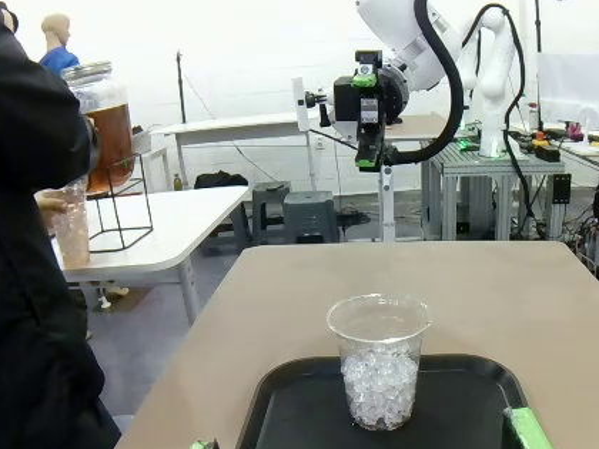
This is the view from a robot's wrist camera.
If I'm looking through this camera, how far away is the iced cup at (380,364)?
Its depth is about 0.405 m.

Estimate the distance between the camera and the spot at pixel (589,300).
I'd say 0.647 m.

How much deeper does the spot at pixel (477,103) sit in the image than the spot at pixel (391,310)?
2.056 m.

